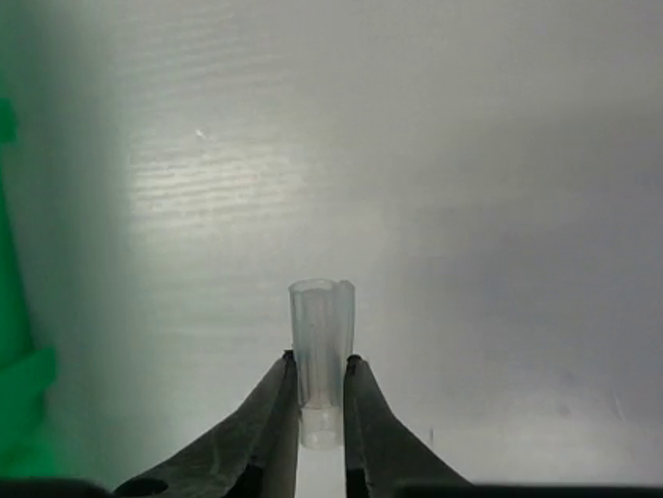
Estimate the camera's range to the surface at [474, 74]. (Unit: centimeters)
19.1
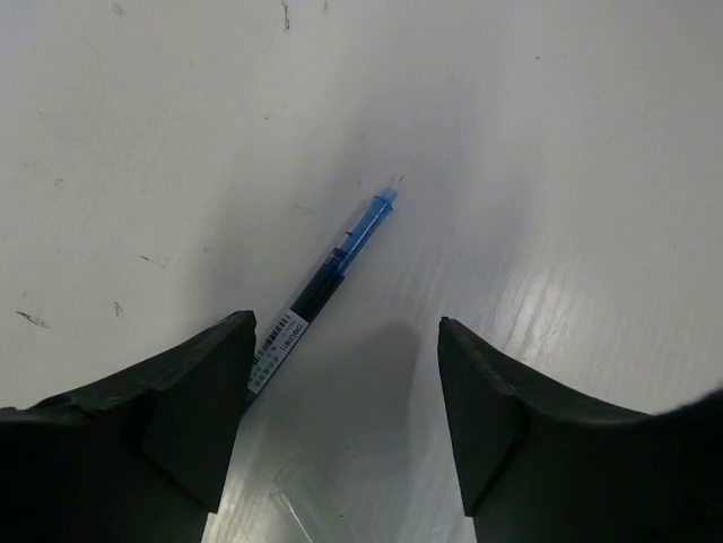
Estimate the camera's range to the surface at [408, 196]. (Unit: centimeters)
17.2
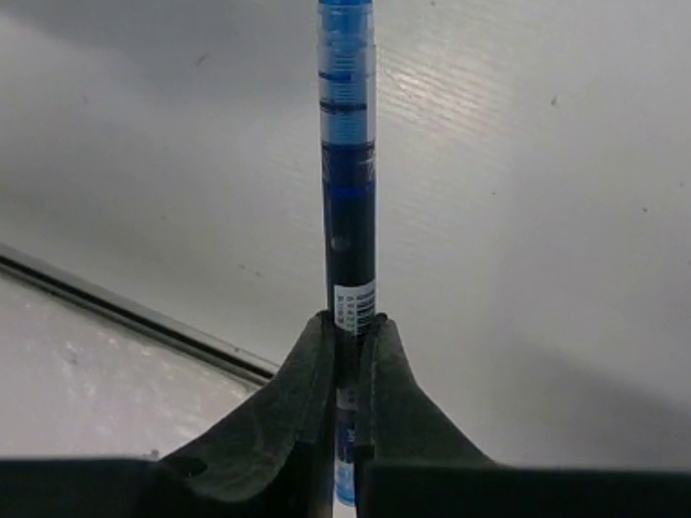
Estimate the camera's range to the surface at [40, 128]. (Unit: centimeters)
32.6
